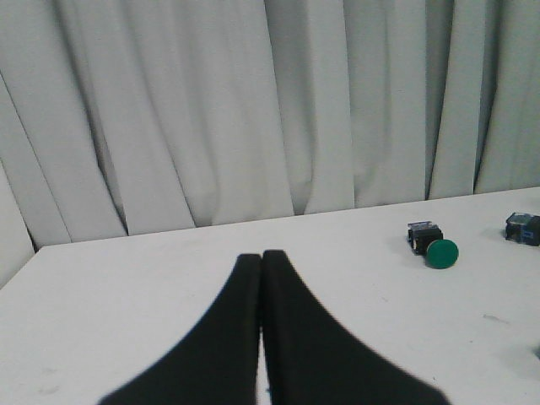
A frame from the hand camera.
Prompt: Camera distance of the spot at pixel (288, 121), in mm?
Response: Approximately 644 millimeters.

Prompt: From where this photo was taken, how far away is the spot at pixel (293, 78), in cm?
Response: Maybe 61.6 centimeters.

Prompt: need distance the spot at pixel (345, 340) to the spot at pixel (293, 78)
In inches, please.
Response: My estimate is 22.6 inches.

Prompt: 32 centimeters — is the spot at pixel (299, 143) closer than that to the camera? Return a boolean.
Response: false

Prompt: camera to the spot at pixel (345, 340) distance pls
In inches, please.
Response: Roughly 2.9 inches from the viewpoint.

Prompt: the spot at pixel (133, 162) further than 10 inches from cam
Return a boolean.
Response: true

